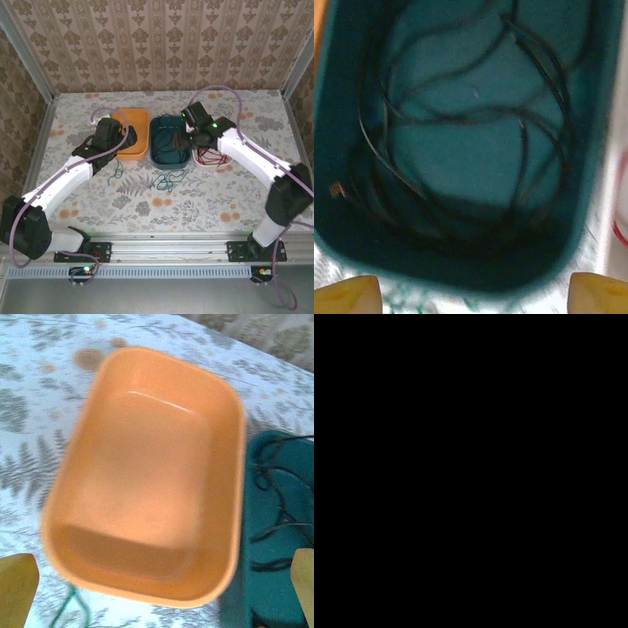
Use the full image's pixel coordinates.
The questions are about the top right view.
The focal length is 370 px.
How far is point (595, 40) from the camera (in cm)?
23.1
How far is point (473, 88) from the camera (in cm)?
26.0
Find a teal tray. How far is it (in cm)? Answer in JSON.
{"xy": [448, 247], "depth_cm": 24.7}
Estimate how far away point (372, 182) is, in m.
0.267
